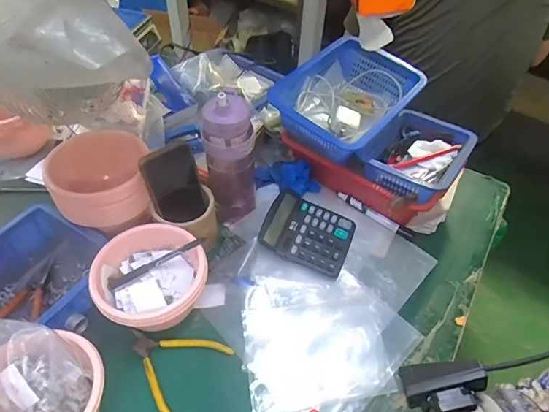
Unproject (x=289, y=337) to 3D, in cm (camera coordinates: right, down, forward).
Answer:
(2.3, 19.7, 61.2)

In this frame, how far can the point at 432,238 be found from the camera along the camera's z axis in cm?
74.4

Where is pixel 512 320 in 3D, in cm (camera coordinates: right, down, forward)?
(92.5, 44.4, 155.2)

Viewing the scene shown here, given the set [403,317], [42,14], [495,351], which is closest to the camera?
[42,14]

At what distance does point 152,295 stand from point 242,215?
9.50 inches

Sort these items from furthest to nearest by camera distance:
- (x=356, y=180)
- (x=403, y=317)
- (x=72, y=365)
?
(x=356, y=180), (x=403, y=317), (x=72, y=365)

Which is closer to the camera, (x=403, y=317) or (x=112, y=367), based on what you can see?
(x=112, y=367)

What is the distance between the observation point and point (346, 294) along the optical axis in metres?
0.658

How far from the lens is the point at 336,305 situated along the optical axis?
64.7cm

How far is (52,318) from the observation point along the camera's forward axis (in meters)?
0.600

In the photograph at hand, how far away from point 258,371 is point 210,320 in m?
0.108

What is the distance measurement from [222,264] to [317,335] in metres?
0.192

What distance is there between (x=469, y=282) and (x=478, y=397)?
39.3 centimetres

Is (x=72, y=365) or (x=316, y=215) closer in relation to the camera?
(x=72, y=365)

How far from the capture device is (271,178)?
810mm

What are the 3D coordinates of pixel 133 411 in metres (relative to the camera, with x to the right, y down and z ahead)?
(-0.181, 0.265, 0.538)

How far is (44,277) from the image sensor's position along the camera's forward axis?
25.82 inches

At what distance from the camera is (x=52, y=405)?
0.494 meters

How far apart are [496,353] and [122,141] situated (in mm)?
1442

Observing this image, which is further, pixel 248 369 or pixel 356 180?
pixel 356 180

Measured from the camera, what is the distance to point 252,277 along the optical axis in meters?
0.665

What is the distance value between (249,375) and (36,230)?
41.5 centimetres

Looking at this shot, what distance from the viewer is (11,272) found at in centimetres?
67.3
